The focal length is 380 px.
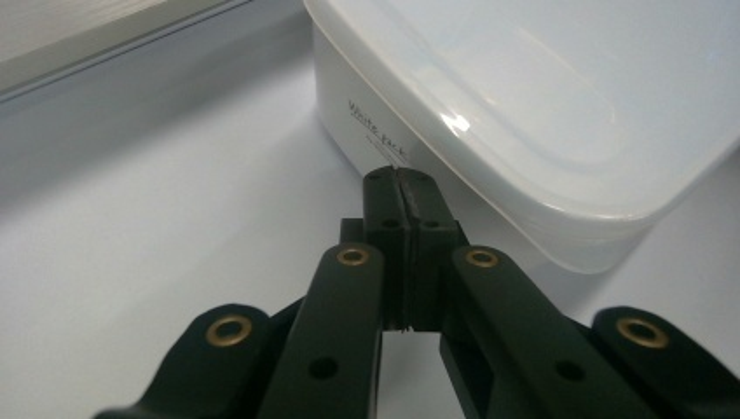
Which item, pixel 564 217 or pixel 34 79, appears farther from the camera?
pixel 34 79

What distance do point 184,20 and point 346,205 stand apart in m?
0.105

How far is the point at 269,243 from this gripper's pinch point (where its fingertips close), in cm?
4.7

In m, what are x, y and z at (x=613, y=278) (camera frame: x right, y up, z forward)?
(0.092, -0.026, 0.140)

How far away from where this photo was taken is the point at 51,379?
0.336 feet

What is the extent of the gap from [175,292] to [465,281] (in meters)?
0.092

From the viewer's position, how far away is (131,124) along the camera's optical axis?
0.458ft

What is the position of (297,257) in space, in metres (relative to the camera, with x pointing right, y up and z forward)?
(-0.024, -0.016, 0.127)

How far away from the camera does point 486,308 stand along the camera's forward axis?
6.3 cm

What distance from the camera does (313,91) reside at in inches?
6.19

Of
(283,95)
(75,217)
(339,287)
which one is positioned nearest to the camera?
(339,287)

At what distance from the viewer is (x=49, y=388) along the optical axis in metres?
0.102

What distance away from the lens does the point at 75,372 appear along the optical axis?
104 millimetres

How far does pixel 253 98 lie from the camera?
0.152 meters

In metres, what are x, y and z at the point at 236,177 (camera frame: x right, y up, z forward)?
(-0.048, 0.011, 0.136)

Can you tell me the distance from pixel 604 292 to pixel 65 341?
176 mm

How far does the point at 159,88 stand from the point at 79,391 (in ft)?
0.354

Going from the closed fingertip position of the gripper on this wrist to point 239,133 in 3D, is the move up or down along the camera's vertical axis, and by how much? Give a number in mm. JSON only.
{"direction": "up", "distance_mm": 35}

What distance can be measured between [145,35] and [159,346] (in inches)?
4.74

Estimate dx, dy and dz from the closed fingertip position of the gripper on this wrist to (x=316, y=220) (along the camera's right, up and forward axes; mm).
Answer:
(-29, 2, 21)

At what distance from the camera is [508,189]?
77 millimetres

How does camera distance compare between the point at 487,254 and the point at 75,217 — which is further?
the point at 75,217

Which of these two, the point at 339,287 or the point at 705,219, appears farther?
the point at 705,219

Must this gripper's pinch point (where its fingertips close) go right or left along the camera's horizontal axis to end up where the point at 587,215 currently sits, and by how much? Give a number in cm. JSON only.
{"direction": "right", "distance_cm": 3.2}

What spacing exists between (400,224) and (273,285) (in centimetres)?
5.6

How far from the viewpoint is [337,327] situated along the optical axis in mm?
59

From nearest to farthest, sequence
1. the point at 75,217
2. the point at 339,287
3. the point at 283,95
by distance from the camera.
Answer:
the point at 339,287, the point at 75,217, the point at 283,95
